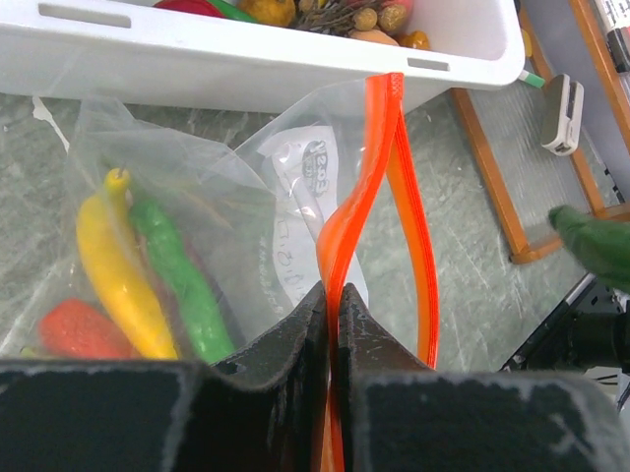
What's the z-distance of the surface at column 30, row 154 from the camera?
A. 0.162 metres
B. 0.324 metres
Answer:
B
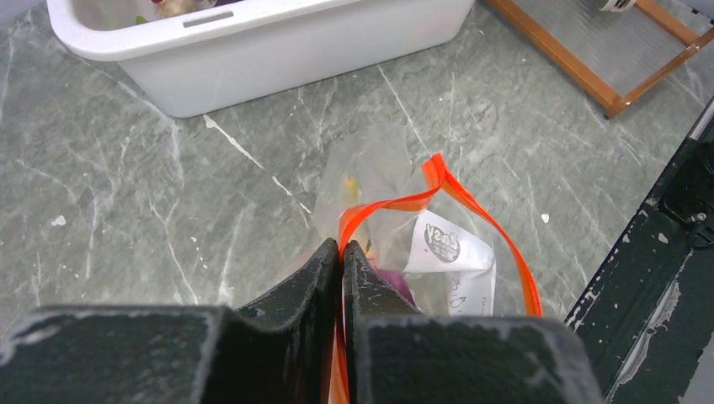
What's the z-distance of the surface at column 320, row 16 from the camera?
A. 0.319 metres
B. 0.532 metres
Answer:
A
